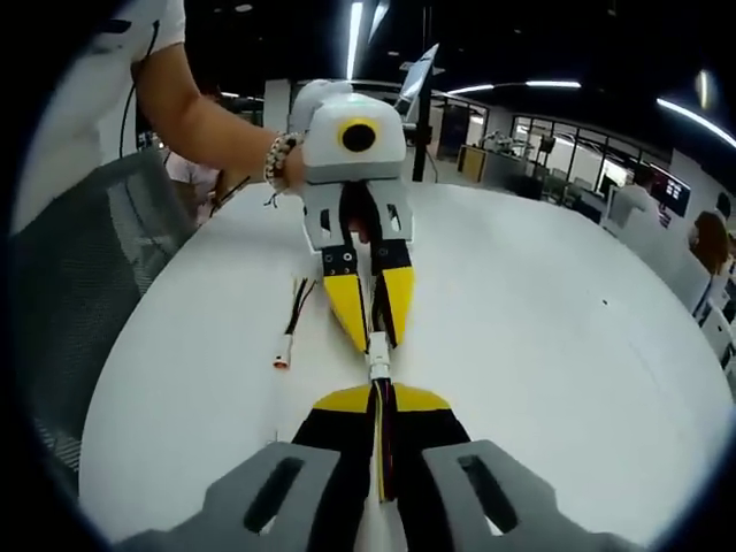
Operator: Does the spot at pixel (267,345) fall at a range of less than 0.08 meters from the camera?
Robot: nope
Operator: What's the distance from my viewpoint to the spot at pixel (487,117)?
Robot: 4.746 meters
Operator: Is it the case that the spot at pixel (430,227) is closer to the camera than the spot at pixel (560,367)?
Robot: nope
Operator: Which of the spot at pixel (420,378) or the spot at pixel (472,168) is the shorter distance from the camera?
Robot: the spot at pixel (420,378)
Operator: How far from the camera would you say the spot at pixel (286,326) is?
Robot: 0.177 meters
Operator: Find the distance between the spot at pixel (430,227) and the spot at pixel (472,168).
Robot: 4.947 meters
